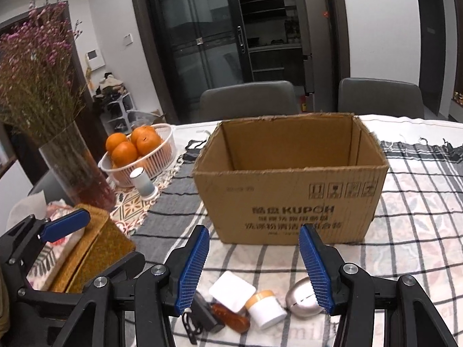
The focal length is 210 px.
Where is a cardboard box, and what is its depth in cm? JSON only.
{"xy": [267, 176], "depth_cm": 22.2}
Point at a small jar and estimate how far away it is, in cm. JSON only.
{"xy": [264, 308], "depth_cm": 20.8}
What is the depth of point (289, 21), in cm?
276.0
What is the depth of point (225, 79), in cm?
155.9
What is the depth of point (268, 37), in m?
3.010
